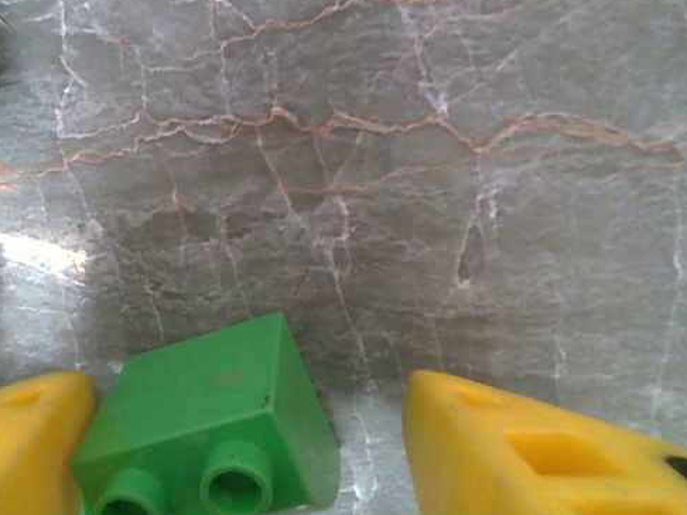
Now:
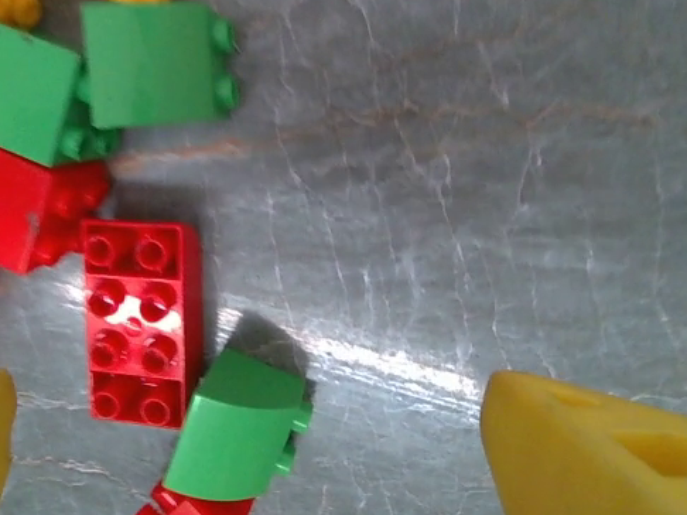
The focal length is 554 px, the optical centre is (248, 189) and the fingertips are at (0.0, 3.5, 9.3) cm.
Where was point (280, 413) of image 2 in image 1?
out of view
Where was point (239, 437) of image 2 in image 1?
out of view
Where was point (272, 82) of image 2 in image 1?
[46, 66]
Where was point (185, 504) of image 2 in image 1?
out of view
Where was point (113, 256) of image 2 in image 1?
out of view
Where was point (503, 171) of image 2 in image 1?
[435, 226]
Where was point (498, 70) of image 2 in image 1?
[432, 54]
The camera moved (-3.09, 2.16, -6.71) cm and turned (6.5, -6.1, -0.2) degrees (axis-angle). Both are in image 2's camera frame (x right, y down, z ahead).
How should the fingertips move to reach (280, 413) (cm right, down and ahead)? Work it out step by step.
Same point in image 1: out of view, so can't triangulate
Depth ≈ 15.6 cm
Right of the camera = (x − centre x) × depth ÷ focal length = (280 − 248) × 15.6 ÷ 554 = 0.9 cm
Down from the camera = (y − centre y) × depth ÷ focal length = (413 − 189) × 15.6 ÷ 554 = 6.3 cm
Offset = (right, down, depth) − fingertips = (0.9, 6.3, 15.6) − (0.0, 3.5, 9.3) = (0.9, 2.8, 6.3) cm
If I closed now, would that point be between the fingertips? no
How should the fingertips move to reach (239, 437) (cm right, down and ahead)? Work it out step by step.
Same point in image 1: out of view, so can't triangulate
Depth ≈ 15.3 cm
Right of the camera = (x − centre x) × depth ÷ focal length = (239 − 248) × 15.3 ÷ 554 = -0.2 cm
Down from the camera = (y − centre y) × depth ÷ focal length = (437 − 189) × 15.3 ÷ 554 = 6.8 cm
Offset = (right, down, depth) − fingertips = (-0.2, 6.8, 15.3) − (0.0, 3.5, 9.3) = (-0.2, 3.3, 6.0) cm
If I closed now, would that point be between the fingertips? no
